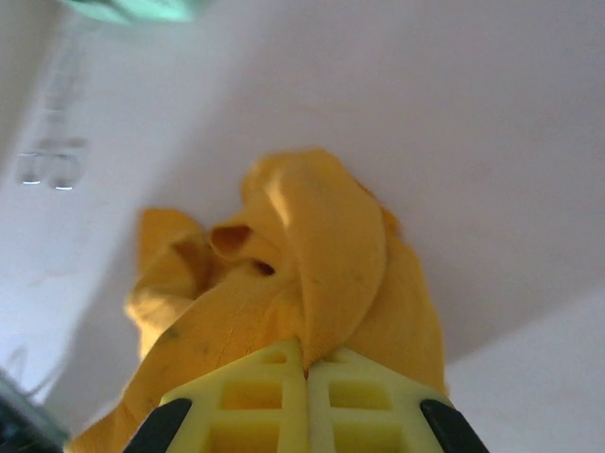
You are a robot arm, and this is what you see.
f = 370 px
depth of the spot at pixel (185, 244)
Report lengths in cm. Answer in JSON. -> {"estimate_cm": 34.1}
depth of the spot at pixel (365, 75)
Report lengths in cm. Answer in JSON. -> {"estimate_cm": 33.6}
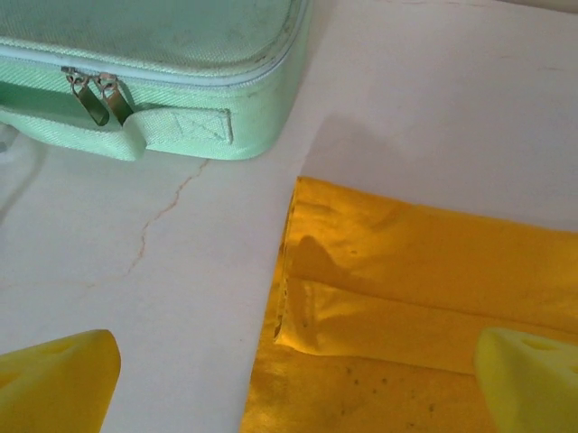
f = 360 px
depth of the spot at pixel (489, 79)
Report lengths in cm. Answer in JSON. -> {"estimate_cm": 29.0}
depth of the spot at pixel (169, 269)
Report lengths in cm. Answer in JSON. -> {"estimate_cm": 22.4}
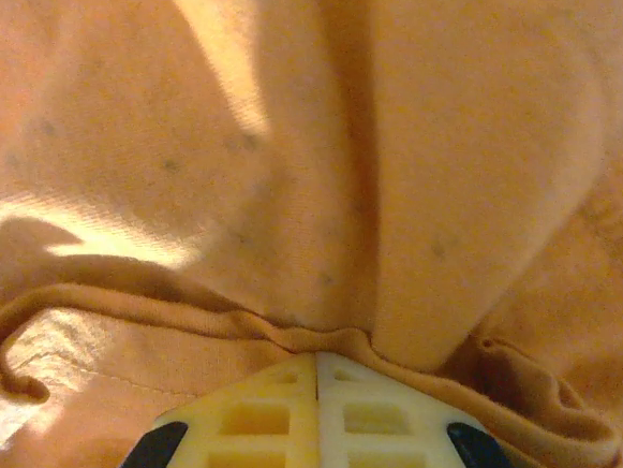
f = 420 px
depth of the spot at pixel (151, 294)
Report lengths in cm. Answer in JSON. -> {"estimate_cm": 9.2}
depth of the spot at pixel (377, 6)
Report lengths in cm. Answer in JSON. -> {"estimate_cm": 6.8}
